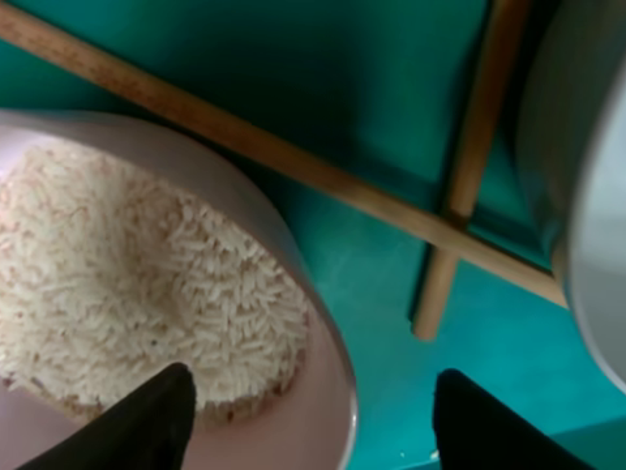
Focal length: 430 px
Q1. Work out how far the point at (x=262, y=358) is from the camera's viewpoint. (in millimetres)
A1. about 111 millimetres

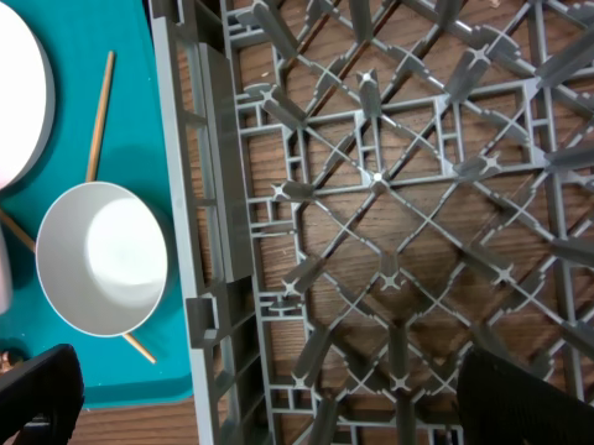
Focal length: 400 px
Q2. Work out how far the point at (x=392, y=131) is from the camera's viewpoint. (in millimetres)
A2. about 287 millimetres

